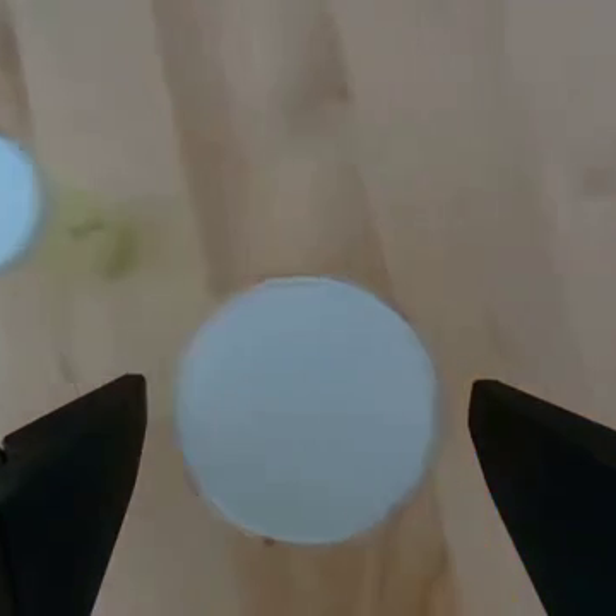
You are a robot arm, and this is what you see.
**Question:** How should I move — left/right, up/down — so the gripper aims at the white cap located at (308,408) (cm)? Format: JSON Count right and down as positive.
**Answer:** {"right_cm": -0.3, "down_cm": -0.6}

